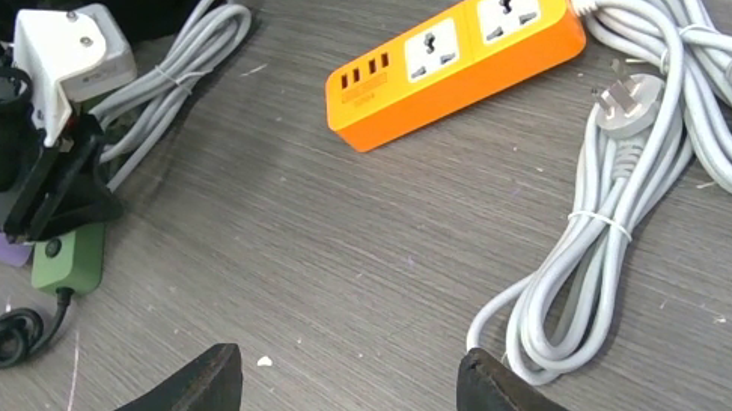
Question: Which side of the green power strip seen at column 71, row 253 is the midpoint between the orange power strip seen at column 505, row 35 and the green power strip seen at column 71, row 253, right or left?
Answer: right

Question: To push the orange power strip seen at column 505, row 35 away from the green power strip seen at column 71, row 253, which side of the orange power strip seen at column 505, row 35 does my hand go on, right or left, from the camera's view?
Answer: left

